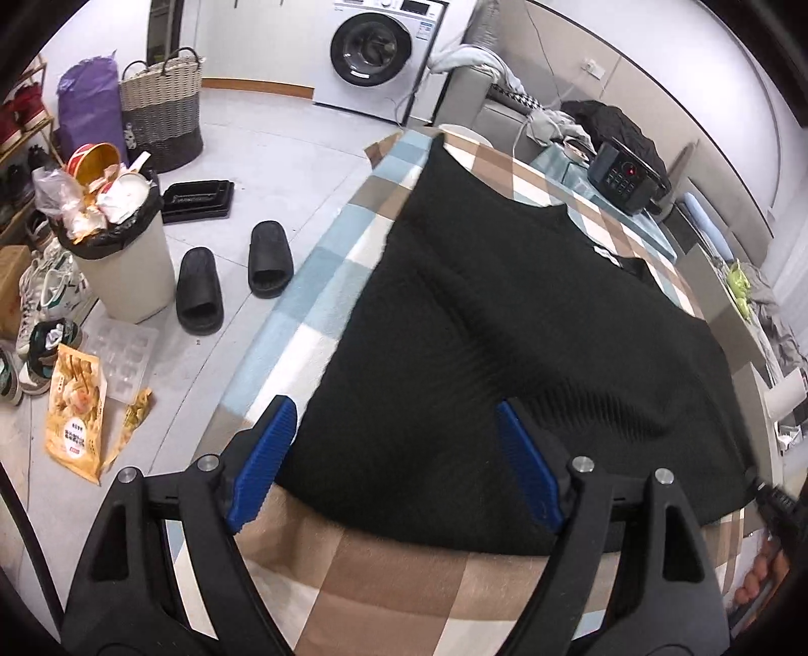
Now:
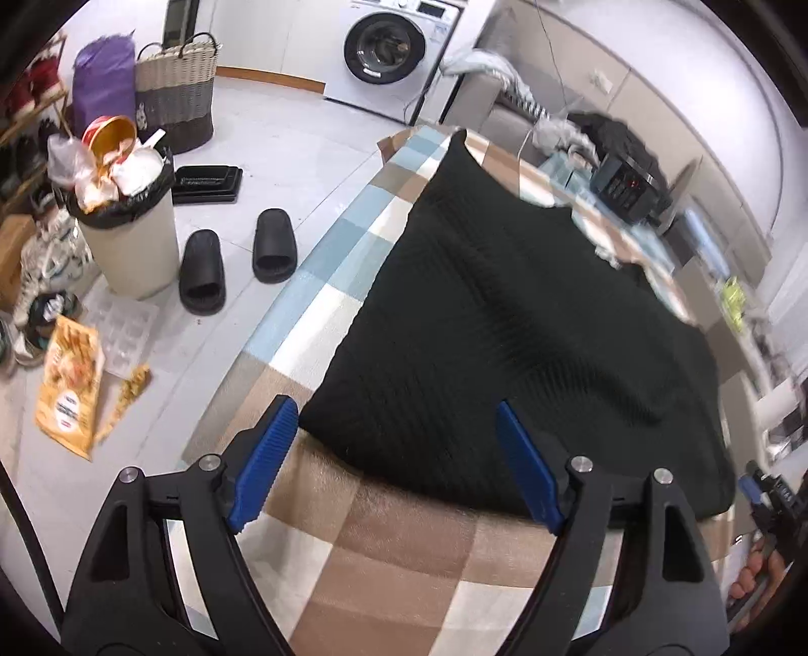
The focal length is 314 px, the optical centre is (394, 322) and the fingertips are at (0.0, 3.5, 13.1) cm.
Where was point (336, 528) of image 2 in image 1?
[321, 575]
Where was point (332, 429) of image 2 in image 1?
[309, 485]
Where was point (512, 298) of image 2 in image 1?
[502, 322]
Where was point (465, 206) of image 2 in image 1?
[450, 219]
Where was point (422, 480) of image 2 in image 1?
[406, 528]
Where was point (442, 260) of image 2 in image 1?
[420, 288]
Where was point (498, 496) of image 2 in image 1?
[487, 539]
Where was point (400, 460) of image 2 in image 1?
[380, 513]
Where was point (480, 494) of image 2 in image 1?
[466, 539]
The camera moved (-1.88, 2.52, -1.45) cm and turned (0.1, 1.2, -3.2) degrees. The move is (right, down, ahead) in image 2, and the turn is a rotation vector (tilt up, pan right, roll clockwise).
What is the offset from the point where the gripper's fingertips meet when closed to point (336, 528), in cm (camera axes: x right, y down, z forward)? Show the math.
Match in image 1: (321, 575)
Lens distortion: too large to triangulate
Depth by eye: about 13.7 cm
Right of the camera: about -3.1 cm
Down from the camera: about 10.9 cm
From the fingertips = (right, down, depth) - fingertips = (-3.1, 10.9, 13.7) - (0.0, 3.5, 13.1) = (-3.1, 7.4, 0.6) cm
Would closing now pinch that exact spot? no
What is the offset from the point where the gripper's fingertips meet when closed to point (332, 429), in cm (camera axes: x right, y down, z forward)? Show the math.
Match in image 1: (309, 485)
Lens distortion: too large to triangulate
Depth by eye: about 14.9 cm
Right of the camera: about -3.1 cm
Down from the camera: about 5.4 cm
From the fingertips = (right, down, depth) - fingertips = (-3.1, 5.4, 14.9) - (0.0, 3.5, 13.1) = (-3.1, 1.9, 1.8) cm
Would closing now pinch that exact spot? no
